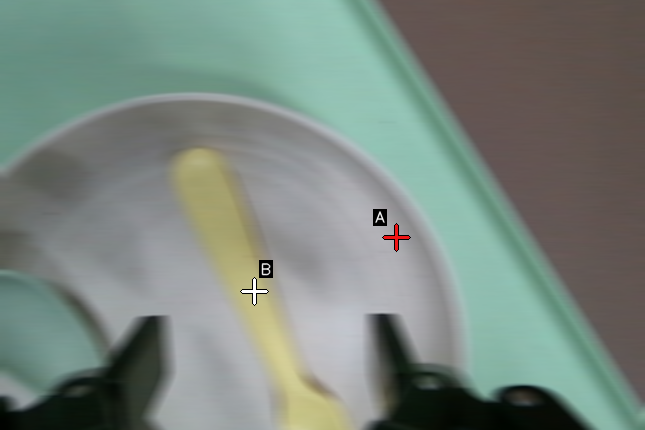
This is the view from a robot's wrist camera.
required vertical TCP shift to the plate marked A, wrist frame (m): 0.03 up
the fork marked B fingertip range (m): 0.03
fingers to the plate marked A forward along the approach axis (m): 0.03
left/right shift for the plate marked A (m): 0.05 to the right
